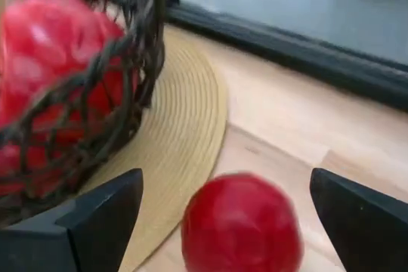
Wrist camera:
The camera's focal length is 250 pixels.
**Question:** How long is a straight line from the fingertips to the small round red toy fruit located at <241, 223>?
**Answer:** 1.0 inches

